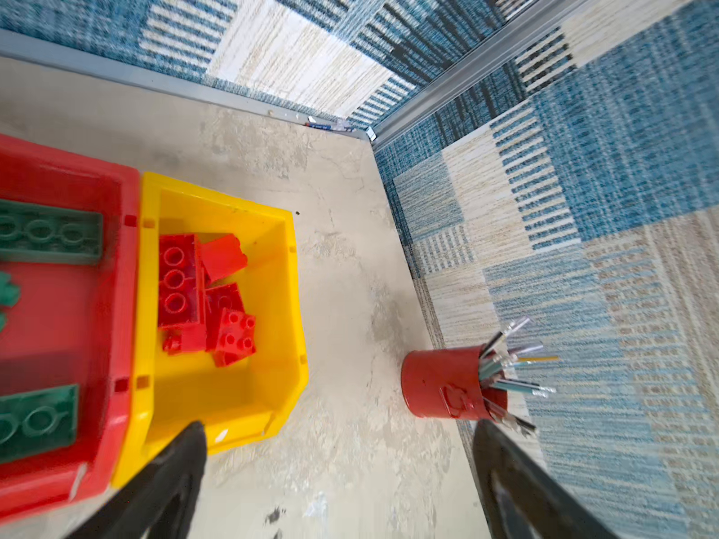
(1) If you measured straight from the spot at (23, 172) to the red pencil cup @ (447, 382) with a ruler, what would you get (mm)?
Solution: About 443 millimetres
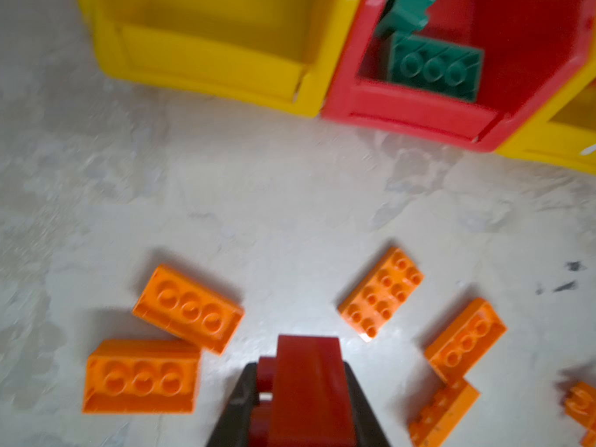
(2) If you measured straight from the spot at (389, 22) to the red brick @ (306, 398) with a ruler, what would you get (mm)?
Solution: About 193 millimetres
